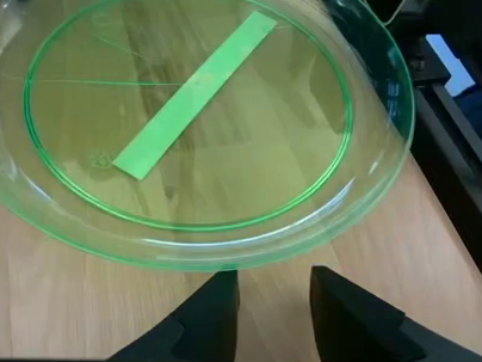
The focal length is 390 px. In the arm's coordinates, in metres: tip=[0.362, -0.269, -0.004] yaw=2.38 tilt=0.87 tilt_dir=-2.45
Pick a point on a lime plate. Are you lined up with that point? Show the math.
Lime plate: pixel (185, 127)
Spot straight below the gripper: (268, 286)
Offset right in the image ~ -0.028 m
Offset up in the image ~ 0.055 m
Image right, in the arm's axes = (cos(yaw), sin(yaw)) = (cos(2.38), sin(2.38)) = (-0.724, 0.690)
Image up, in the arm's axes = (-sin(yaw), cos(yaw)) = (-0.690, -0.724)
Move = offset right * image right + offset up * image up = -0.028 * (-0.724, 0.690) + 0.055 * (-0.690, -0.724) = (-0.018, -0.059) m
Goal = tip + move = (0.362, -0.269) + (-0.018, -0.059) = (0.344, -0.328) m
Distance to move = sqrt((-0.018)**2 + (-0.059)**2) = 0.062 m
Lined up (within 0.02 m)? 0.062 >= 0.02, so no
